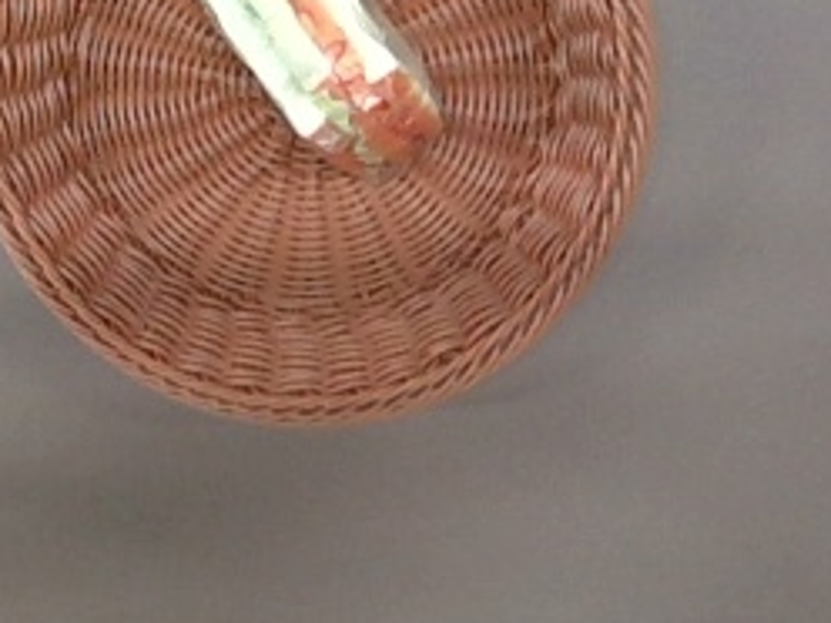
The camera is 60.5cm above the table.
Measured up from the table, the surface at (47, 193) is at 3.4cm.
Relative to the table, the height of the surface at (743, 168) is 0.0cm.
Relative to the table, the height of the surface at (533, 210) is 2.5cm.
